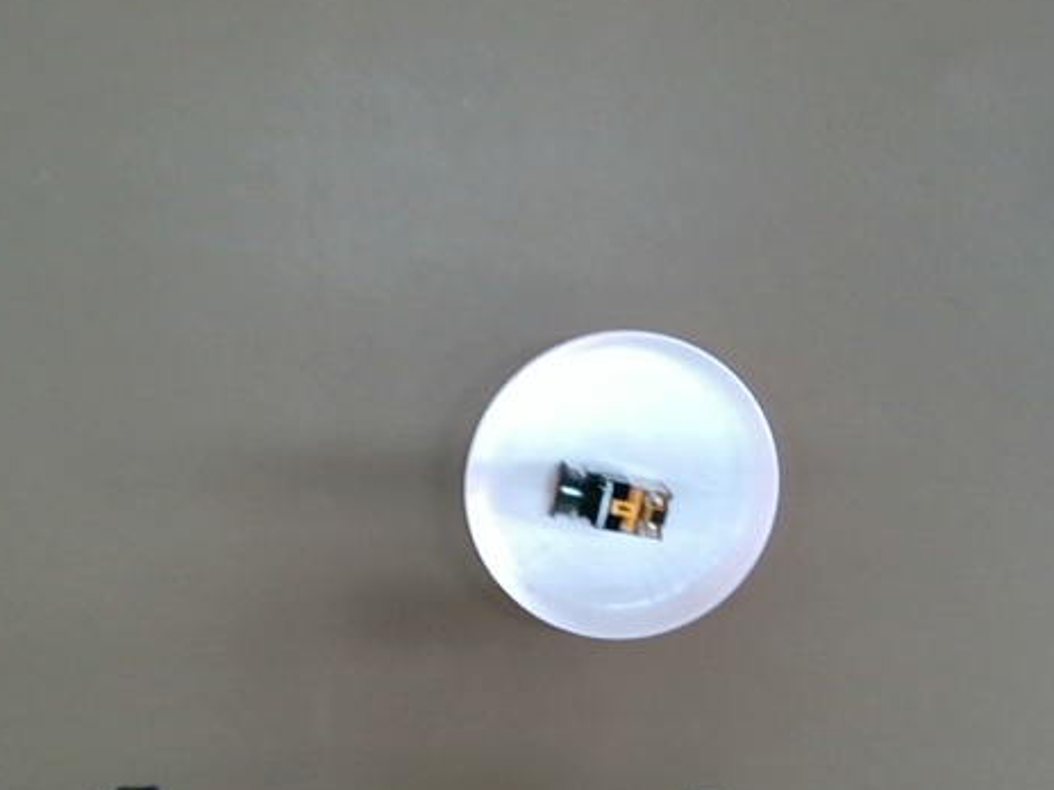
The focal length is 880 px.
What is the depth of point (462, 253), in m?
0.508
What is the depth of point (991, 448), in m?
0.537
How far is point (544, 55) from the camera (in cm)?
48.7
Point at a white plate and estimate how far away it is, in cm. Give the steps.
Pixel: (630, 402)
Edge pixels: (511, 595), (733, 373)
Span in pixels = √((733 - 511)² + (595 - 373)²) = 314 px
Actual span ≈ 18.5 cm
Distance from the camera = focal length · actual span / span in pixels = 880 · 18.5 / 314 = 51.8 cm
